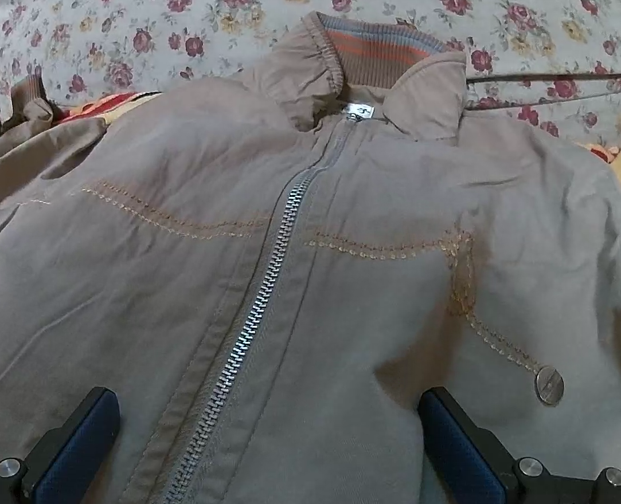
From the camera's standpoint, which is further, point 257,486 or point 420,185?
point 420,185

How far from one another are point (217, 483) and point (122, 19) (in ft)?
1.402

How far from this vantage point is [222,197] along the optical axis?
0.537 ft

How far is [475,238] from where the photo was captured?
0.149 m

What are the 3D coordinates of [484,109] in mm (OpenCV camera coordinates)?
(152, -125, 262)

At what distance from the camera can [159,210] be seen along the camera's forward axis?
0.153m

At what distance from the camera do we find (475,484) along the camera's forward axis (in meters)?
0.067

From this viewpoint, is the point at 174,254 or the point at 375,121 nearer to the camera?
the point at 174,254

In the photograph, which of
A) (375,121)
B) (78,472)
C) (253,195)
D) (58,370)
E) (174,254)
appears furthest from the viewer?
(375,121)

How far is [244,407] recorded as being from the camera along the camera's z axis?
0.094 metres

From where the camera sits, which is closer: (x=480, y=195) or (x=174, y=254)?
(x=174, y=254)

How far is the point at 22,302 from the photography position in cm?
10.7

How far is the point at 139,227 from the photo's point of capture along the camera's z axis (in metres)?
0.144

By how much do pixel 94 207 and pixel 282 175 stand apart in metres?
0.095

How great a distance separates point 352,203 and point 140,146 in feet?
0.419

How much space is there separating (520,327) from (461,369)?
3.5 cm

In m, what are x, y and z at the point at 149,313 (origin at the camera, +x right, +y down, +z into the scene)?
(-0.056, 0.021, 0.113)

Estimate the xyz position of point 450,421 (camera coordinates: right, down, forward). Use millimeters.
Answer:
(41, 46, 86)

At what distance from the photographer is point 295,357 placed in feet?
0.345

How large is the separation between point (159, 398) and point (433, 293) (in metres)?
0.096

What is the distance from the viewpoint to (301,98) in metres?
0.233

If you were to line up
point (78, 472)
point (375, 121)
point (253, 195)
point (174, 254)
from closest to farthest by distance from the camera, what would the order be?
point (78, 472)
point (174, 254)
point (253, 195)
point (375, 121)

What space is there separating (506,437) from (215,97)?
26.8 cm
